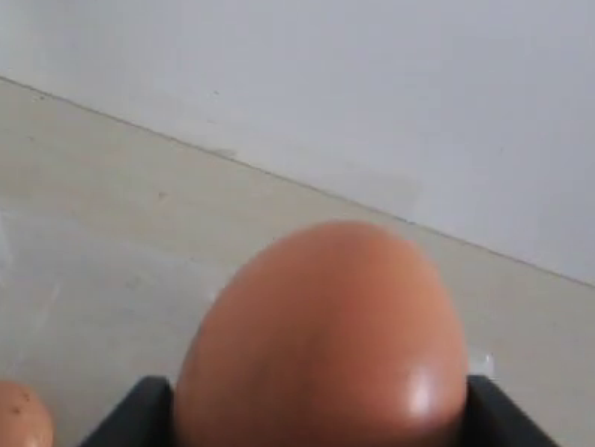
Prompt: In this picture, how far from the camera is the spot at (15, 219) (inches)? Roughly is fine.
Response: 20 inches.

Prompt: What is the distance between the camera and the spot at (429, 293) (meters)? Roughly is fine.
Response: 0.11 meters.

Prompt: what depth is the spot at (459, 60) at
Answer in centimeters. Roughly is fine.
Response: 48 centimeters.

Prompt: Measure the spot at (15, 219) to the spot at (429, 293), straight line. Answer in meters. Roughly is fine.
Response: 0.45 meters.

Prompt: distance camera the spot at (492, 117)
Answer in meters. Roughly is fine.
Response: 0.51 meters.

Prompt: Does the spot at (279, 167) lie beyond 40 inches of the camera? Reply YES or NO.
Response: NO.

